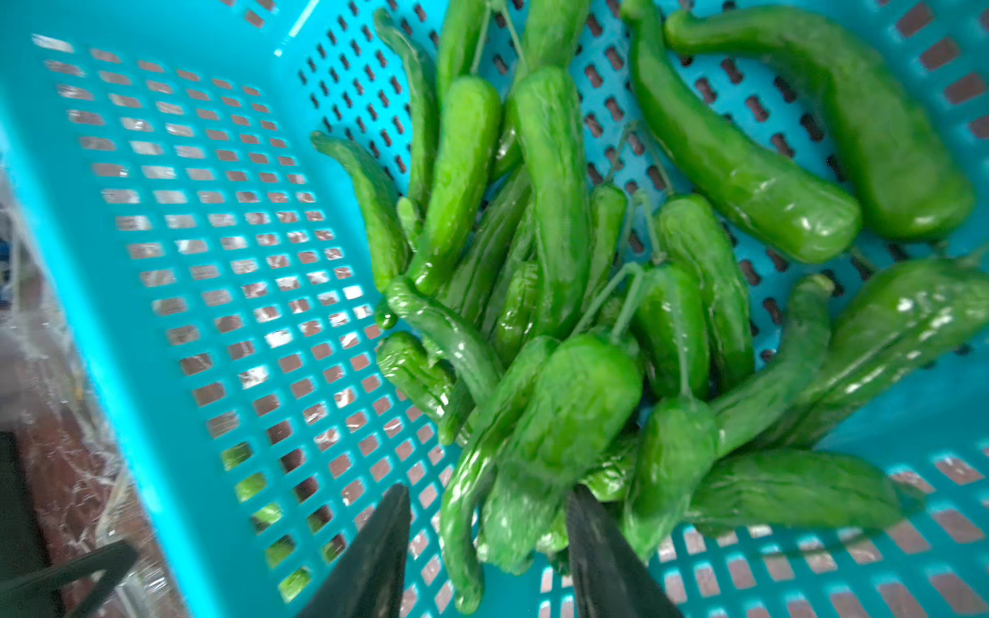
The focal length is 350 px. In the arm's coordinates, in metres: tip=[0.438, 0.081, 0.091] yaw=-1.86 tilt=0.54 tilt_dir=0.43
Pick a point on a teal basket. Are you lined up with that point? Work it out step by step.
Teal basket: at (197, 228)
Where the gripper would land: (500, 481)
Gap right in the picture ≈ -0.124 m
Gap up in the picture ≈ 0.075 m
Picture right, in the arm's axes = (cos(yaw), sin(yaw)) = (cos(-1.86), sin(-1.86)) = (-0.285, -0.958)
Picture up, in the arm's axes = (-sin(yaw), cos(yaw)) = (0.958, -0.285)
Move = gap right × picture right + gap up × picture up = -0.124 × (-0.285, -0.958) + 0.075 × (0.958, -0.285) = (0.107, 0.097) m
Goal = tip + move = (0.438, 0.081) + (0.107, 0.097) = (0.545, 0.178) m
Distance to move = √(0.107² + 0.097²) = 0.144 m
Lined up (within 0.02 m)? 0.144 ≥ 0.02, so no
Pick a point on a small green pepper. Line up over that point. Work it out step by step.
Small green pepper: at (376, 191)
Where the gripper would land: (500, 481)
Gap right in the picture ≈ -0.077 m
Gap up in the picture ≈ 0.095 m
Picture right, in the arm's axes = (cos(yaw), sin(yaw)) = (cos(-1.86), sin(-1.86)) = (-0.285, -0.958)
Picture up, in the arm's axes = (-sin(yaw), cos(yaw)) = (0.958, -0.285)
Move = gap right × picture right + gap up × picture up = -0.077 × (-0.285, -0.958) + 0.095 × (0.958, -0.285) = (0.113, 0.047) m
Goal = tip + move = (0.438, 0.081) + (0.113, 0.047) = (0.551, 0.128) m
Distance to move = √(0.113² + 0.047²) = 0.122 m
Lined up before the move (within 0.02 m)? 0.122 ≥ 0.02, so no
